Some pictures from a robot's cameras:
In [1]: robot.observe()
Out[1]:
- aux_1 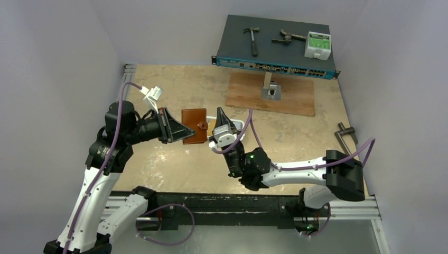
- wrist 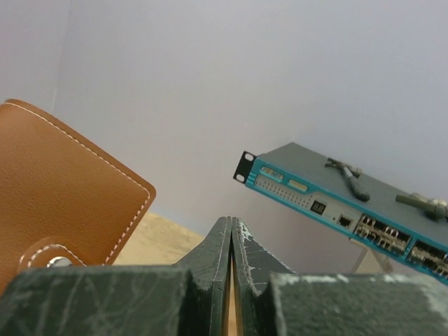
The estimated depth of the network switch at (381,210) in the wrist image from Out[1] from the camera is 0.374 m.
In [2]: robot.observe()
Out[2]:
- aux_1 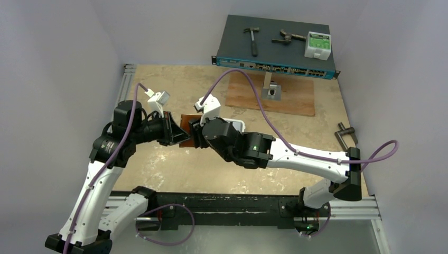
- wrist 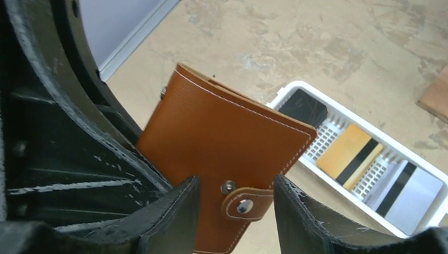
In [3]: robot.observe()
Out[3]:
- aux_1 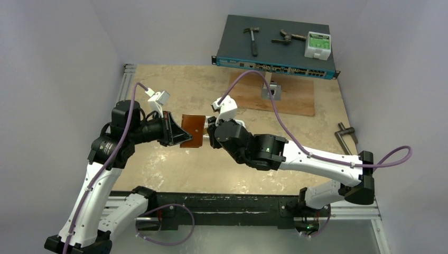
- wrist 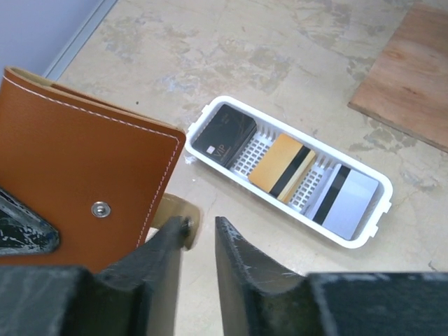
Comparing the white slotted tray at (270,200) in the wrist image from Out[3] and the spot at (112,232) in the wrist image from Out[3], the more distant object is the white slotted tray at (270,200) in the wrist image from Out[3].
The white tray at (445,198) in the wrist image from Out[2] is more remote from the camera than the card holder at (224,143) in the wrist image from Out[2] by 0.205 m.
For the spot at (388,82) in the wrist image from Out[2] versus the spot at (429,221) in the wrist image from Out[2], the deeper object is the spot at (388,82) in the wrist image from Out[2].
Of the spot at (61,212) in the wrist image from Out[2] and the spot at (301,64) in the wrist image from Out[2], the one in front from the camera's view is the spot at (61,212) in the wrist image from Out[2].
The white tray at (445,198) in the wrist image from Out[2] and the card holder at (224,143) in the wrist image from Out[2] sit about 0.358 m from each other.
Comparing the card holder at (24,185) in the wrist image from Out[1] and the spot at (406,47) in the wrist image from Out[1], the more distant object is the spot at (406,47) in the wrist image from Out[1].
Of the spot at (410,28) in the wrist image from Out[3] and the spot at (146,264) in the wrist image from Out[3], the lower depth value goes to the spot at (146,264) in the wrist image from Out[3].
